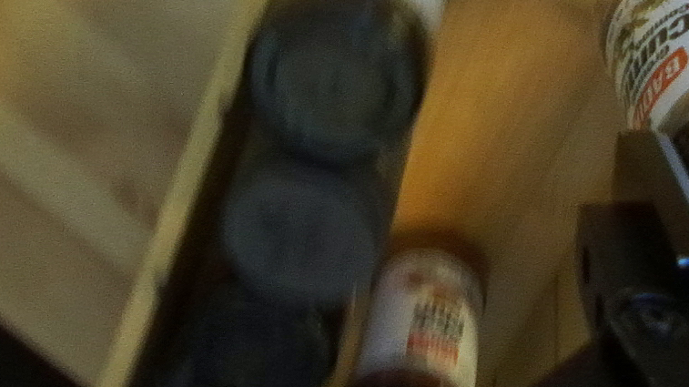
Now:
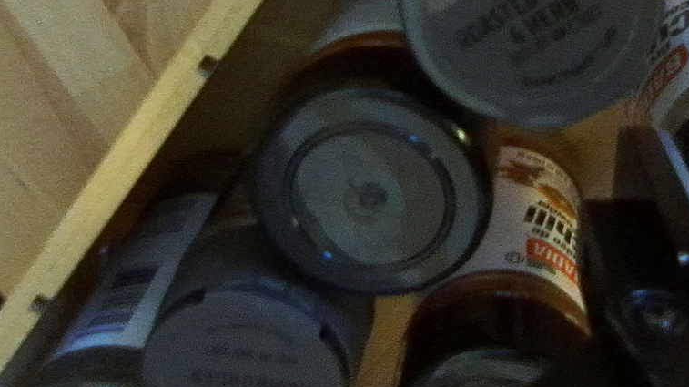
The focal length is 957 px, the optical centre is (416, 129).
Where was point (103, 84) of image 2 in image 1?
[132, 253]
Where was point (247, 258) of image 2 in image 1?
out of view
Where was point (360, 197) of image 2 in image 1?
[251, 354]
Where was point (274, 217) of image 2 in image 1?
[208, 373]
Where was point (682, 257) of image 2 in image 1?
on the gripper
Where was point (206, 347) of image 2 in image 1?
out of view
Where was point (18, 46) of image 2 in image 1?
[79, 247]
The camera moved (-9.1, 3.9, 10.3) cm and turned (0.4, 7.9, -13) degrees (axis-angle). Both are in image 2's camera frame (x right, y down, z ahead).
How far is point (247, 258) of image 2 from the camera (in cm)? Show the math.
Match in image 1: out of view, so can't triangulate
Depth by eye ≈ 18.4 cm
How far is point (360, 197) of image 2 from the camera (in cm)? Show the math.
Match in image 1: (251, 354)
Lens distortion: small
Without the rotation = (251, 354) rotated by (-0.4, -7.9, 13) degrees = (62, 310)
Parallax in x = 62 − 360 = -298 px
Pixels from centre = 62 − 416 = -354 px
Depth = (focal length × move right − pixels from centre × move ahead) / parallax = (957 × (-9.1) − (-354) × 10.3) / (-298) = (-8708.7 − (-3646.2)) / (-298) = -5062.5 / (-298) = 17.0 cm
